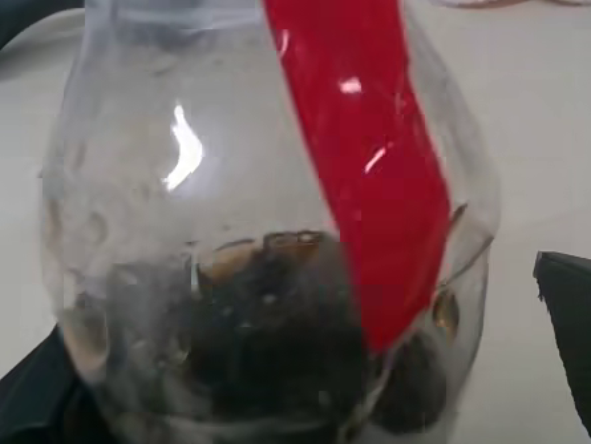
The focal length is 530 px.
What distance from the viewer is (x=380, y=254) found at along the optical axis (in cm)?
8.6

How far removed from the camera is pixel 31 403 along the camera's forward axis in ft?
0.208

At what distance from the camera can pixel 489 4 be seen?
0.404m

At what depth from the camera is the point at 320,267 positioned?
0.240 feet

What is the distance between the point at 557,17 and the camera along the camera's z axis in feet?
1.230

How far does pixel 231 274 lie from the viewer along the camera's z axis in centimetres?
7.0
